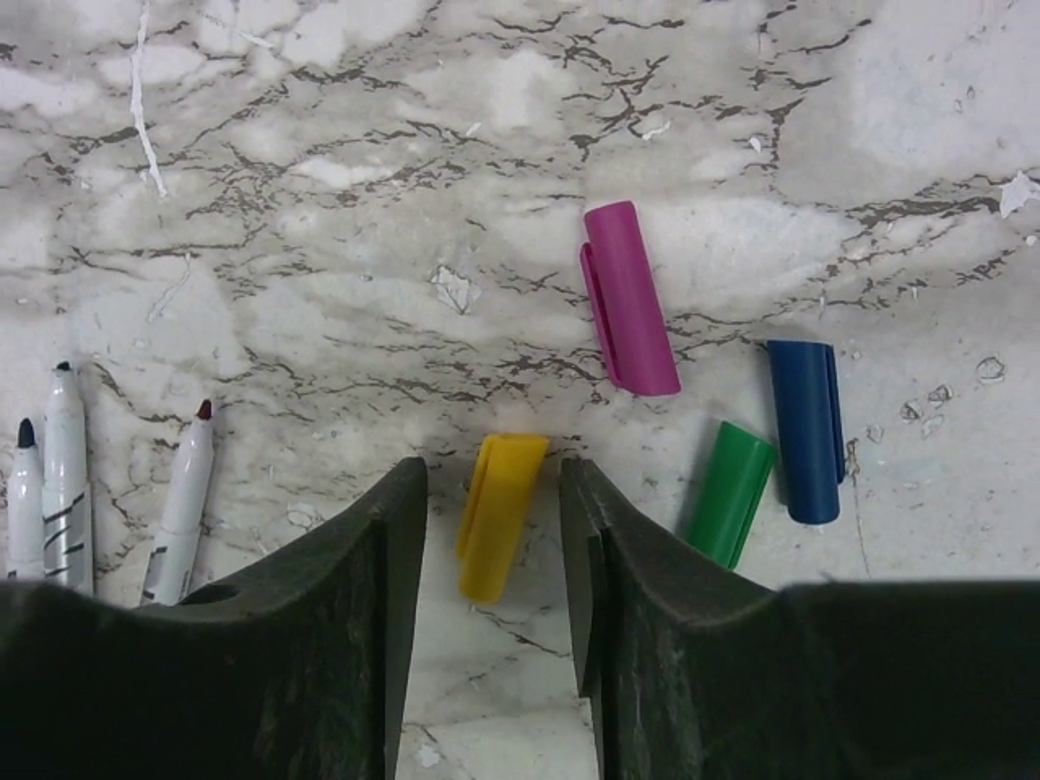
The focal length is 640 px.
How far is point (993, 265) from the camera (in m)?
0.136
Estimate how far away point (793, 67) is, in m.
0.132
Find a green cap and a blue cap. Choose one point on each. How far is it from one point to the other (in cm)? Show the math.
Green cap: at (741, 459), depth ~ 13.8 cm
Blue cap: at (803, 366), depth ~ 13.3 cm
Gap in the image plane ~ 2.3 cm
Depth gap = 13.8 - 13.3 = 0.5 cm
Total distance = sqrt(gap in the image plane**2 + depth gap**2) = sqrt(2.3**2 + 0.5**2) = 2.4 cm
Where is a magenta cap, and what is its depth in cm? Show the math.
Location: (626, 309)
Edges: (600, 208), (648, 396)
Apparent size = sqrt((648 - 600)**2 + (396 - 208)**2) = 194 px
Physical size ~ 4.0 cm
Distance from the camera = focal length * physical size / apparent size = 640 * 4.0 / 194 = 13.2 cm
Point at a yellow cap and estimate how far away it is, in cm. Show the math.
Location: (511, 459)
Edges: (468, 596), (518, 435)
Apparent size = sqrt((518 - 468)**2 + (596 - 435)**2) = 169 px
Physical size ~ 4.1 cm
Distance from the camera = focal length * physical size / apparent size = 640 * 4.1 / 169 = 15.5 cm
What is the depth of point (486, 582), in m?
0.150
